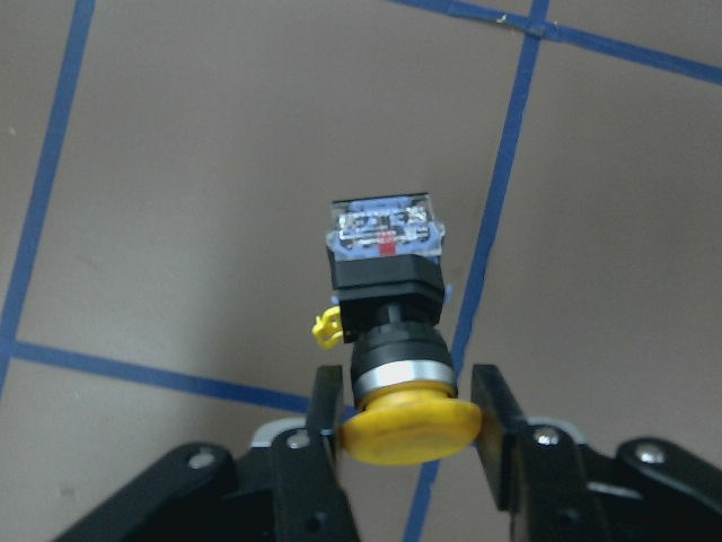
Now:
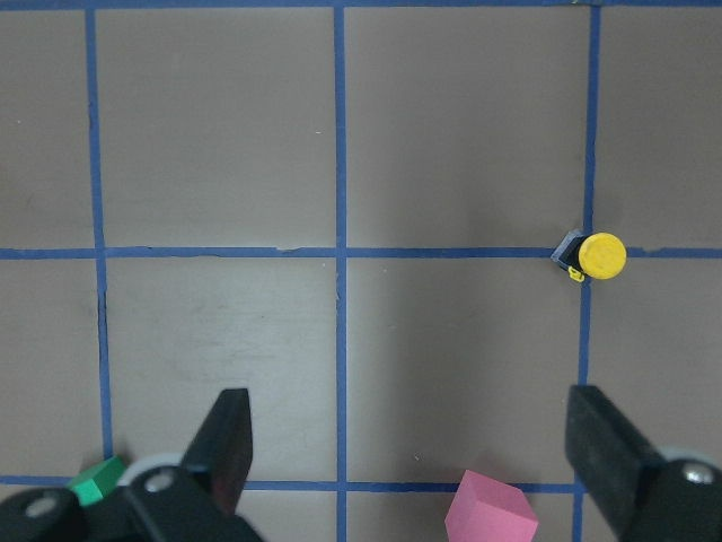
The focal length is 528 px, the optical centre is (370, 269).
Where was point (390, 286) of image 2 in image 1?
[80, 427]
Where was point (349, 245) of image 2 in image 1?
[18, 338]
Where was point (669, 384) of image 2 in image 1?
out of view
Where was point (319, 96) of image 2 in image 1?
[25, 61]
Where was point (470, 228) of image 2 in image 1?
[247, 354]
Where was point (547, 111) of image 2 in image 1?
[420, 182]
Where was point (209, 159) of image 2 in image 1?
out of view
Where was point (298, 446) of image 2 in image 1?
out of view
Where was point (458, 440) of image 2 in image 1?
out of view
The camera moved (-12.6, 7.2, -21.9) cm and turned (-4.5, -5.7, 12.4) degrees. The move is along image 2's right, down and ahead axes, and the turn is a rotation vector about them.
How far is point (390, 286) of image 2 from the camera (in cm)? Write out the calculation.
In image 1: (80, 427)
Lens distortion: small
Corrected for the turn = (80, 427) rotated by (4.5, 5.7, -12.4) degrees = (183, 426)
Parallax in x = 183 - 390 = -207 px
Pixels from centre = 183 - 370 = -187 px
Depth = (focal length * move right - pixels from centre * move ahead) / parallax = (528 * (-12.6) - (-187) * (-21.9)) / (-207) = (-6652.8 - 4095.3) / (-207) = -10748.1 / (-207) = 51.9 cm
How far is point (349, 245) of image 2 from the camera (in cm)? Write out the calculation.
In image 1: (18, 338)
Lens distortion: small
Corrected for the turn = (18, 338) rotated by (4.5, 5.7, -12.4) degrees = (109, 357)
Parallax in x = 109 - 349 = -240 px
Pixels from centre = 109 - 370 = -261 px
Depth = (focal length * move right - pixels from centre * move ahead) / parallax = (528 * (-12.6) - (-261) * (-21.9)) / (-240) = (-6652.8 - 5715.9) / (-240) = -12368.7 / (-240) = 51.5 cm
